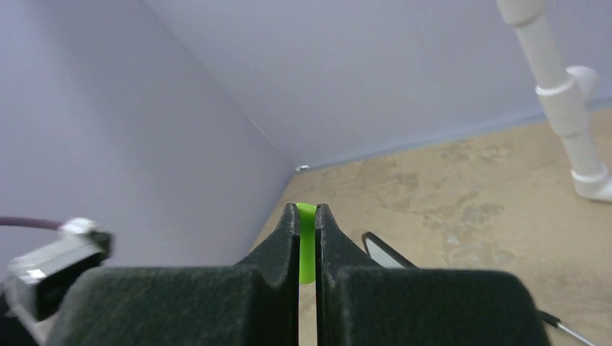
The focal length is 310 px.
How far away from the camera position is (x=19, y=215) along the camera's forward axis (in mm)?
552

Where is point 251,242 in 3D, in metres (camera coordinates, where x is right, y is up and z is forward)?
(-0.169, -0.182, 0.877)

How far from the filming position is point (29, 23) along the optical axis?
0.603 metres

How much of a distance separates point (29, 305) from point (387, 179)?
1.991 feet

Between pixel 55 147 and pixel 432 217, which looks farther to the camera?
pixel 55 147

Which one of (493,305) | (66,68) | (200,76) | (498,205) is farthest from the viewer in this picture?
(200,76)

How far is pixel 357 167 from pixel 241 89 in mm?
384

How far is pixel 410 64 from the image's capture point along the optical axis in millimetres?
604

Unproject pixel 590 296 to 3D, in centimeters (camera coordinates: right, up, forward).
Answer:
(30.1, -12.9, 33.5)

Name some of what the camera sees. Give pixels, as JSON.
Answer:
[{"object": "small green cap", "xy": [307, 246]}]

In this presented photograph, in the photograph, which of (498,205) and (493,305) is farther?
(498,205)

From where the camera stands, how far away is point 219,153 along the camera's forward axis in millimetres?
852

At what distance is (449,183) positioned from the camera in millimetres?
570

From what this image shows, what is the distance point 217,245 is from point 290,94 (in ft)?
1.409

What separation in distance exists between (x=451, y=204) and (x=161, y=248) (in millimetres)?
618

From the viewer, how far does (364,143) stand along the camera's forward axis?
81.5 cm

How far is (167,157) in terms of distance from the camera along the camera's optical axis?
749 millimetres

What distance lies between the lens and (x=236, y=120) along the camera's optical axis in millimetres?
904
